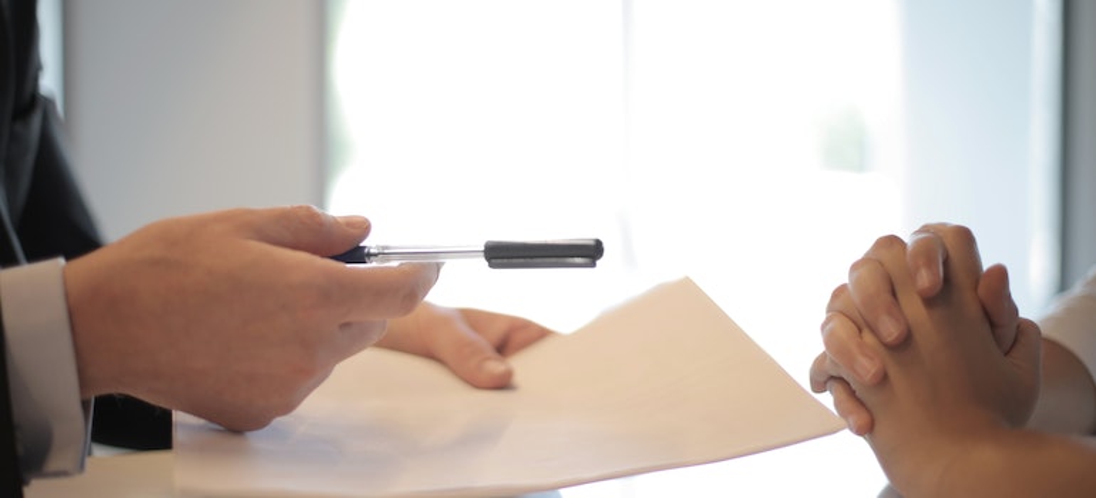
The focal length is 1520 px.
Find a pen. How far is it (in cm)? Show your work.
Position in the image: (490, 253)
Edge pixels: (330, 256), (604, 251)
Apparent size = sqrt((604 - 330)^2 + (256 - 251)^2) = 274 px
True size: about 12.4 cm
Depth = focal length * true size / apparent size = 1520 * 12.4 / 274 = 68.8 cm
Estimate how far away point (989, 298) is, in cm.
76.8
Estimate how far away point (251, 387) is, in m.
0.668
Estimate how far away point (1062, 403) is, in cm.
88.8
